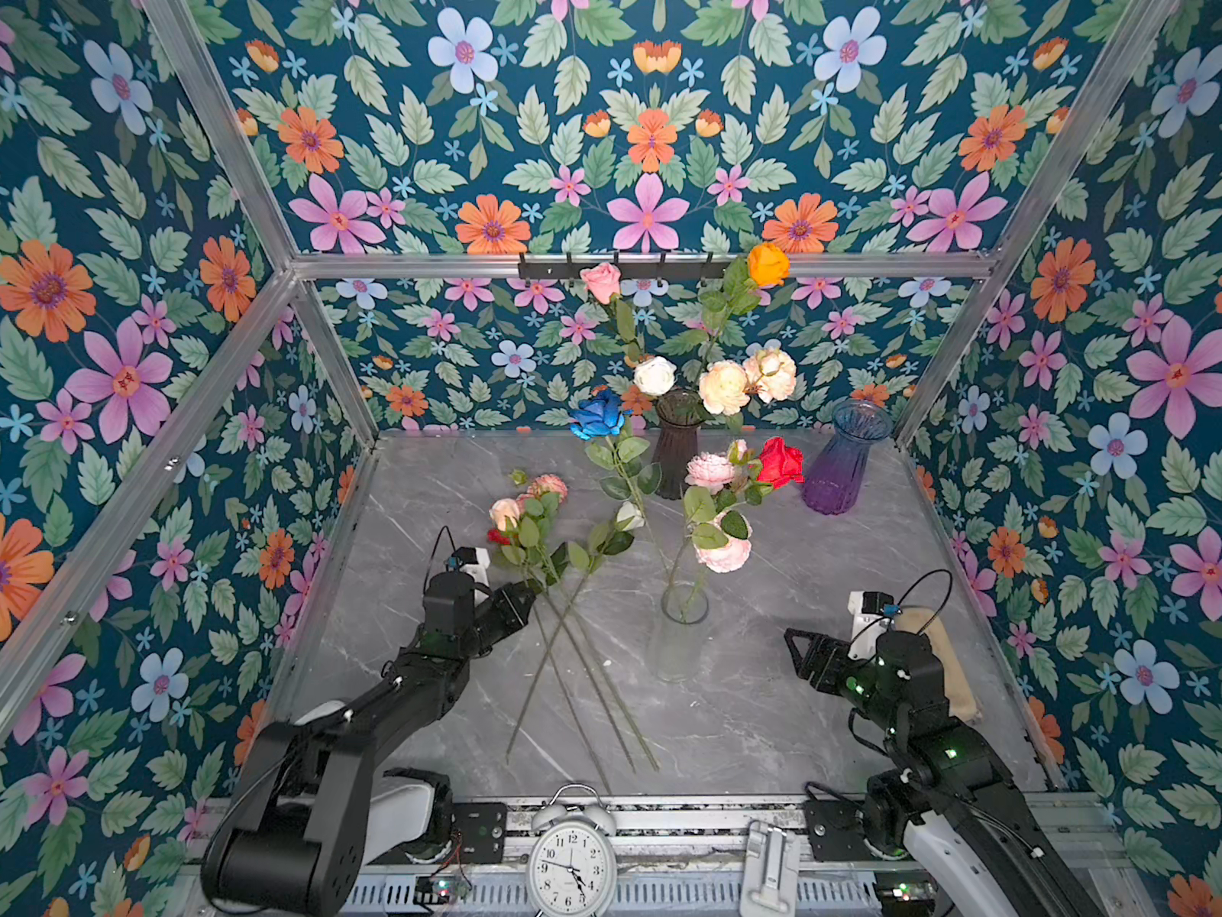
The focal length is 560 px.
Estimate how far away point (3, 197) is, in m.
0.52
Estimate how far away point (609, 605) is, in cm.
96.6
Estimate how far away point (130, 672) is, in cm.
66.9
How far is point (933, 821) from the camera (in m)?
0.63
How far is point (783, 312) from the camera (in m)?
1.03
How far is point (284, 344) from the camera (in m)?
0.97
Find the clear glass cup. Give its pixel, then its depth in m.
(683, 611), 0.792 m
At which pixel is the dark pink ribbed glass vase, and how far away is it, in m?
(677, 413), 0.930 m
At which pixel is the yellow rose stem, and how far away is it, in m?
(767, 264), 0.861 m
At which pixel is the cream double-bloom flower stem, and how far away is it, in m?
(726, 386), 0.776 m
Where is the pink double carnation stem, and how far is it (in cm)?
(720, 536), 64.0 cm
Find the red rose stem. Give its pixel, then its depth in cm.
(780, 464), 59.5 cm
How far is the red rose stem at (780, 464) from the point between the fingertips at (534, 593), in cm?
47.0
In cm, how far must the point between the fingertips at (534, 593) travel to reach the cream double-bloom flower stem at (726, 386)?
43.7
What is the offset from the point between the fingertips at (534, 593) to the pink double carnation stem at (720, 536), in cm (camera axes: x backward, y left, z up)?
25.6, -24.7, 11.5
